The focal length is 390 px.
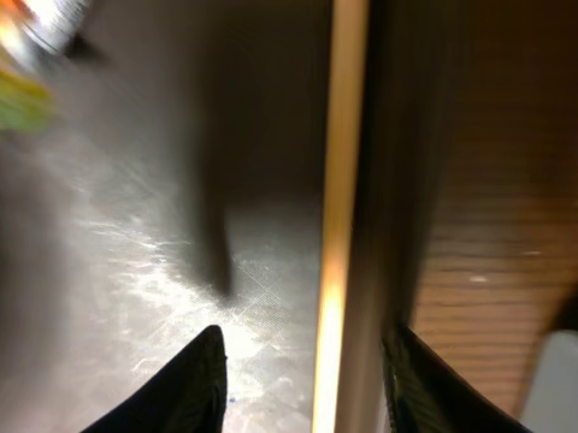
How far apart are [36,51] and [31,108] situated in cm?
1.3

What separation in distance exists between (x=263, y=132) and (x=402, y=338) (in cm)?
5.5

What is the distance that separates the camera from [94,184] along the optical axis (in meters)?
0.09

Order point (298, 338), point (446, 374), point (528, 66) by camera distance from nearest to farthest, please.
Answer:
point (446, 374) < point (528, 66) < point (298, 338)

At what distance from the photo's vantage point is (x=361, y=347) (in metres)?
0.11

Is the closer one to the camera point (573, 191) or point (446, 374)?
point (446, 374)

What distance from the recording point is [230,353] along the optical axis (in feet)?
0.36

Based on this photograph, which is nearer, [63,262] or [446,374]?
[446,374]

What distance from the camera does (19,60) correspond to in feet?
0.25

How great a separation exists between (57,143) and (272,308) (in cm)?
6.5

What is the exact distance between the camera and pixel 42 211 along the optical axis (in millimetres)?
92

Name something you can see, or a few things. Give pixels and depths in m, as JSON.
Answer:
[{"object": "wooden chopsticks", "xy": [337, 181], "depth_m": 0.090}]

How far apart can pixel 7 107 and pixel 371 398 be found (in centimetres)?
12.0

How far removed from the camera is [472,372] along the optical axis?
0.12 m

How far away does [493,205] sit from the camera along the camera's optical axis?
0.10m

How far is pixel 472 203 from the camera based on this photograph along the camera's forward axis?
3.86 inches

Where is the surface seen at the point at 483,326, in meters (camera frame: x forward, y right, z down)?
(0.113, 0.057, 0.032)

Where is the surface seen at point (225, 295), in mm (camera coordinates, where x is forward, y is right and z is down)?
(103, -16, 21)
